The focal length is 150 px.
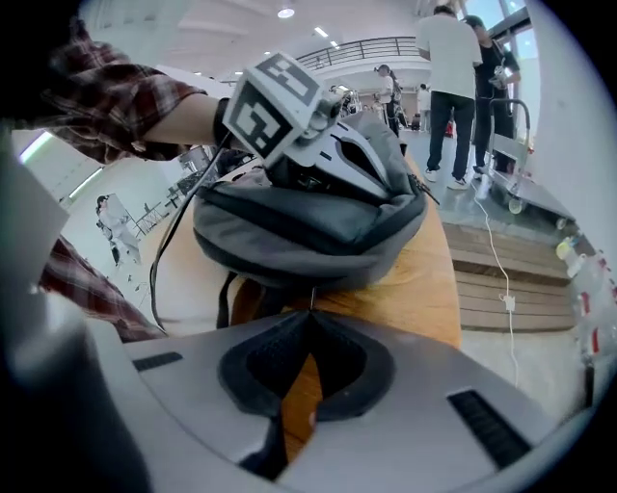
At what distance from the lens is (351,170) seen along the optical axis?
14.0 cm

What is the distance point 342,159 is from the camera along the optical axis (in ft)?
0.45

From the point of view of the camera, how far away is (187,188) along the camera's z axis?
1.31 metres

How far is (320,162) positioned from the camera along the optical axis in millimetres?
128
